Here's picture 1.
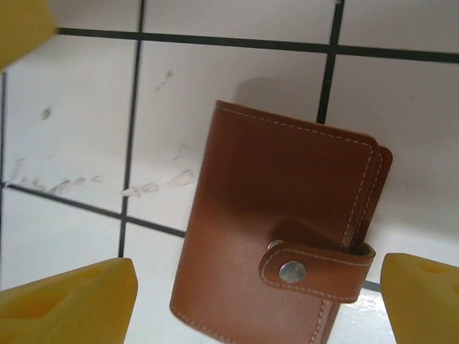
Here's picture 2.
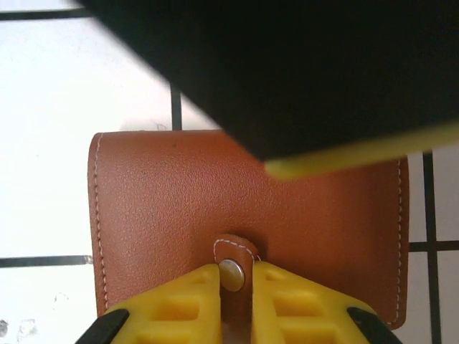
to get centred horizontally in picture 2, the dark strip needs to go right.
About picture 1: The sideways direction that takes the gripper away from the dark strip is left.
